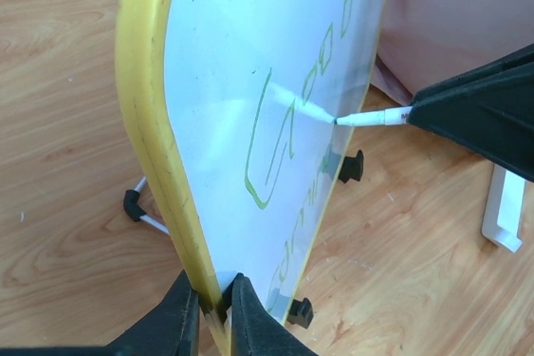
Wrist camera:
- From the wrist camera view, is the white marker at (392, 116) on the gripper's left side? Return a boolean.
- false
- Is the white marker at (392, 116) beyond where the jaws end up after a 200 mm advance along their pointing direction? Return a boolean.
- false
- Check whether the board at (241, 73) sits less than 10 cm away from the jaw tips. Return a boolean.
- true
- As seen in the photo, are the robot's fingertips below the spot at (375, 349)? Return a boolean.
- false
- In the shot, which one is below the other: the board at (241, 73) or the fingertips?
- the fingertips
